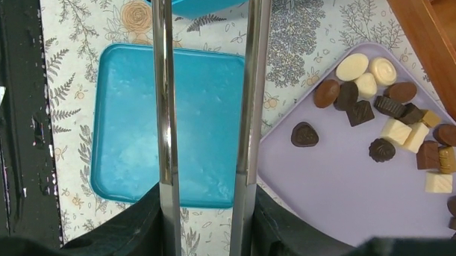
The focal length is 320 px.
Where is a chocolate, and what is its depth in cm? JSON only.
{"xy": [406, 130], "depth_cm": 38.4}
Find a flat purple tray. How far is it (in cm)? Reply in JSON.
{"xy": [338, 186], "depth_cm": 40.1}
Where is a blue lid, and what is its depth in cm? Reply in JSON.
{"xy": [122, 133], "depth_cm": 38.7}
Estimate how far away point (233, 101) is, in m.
0.390
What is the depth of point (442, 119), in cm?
39.7
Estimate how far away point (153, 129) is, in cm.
38.8
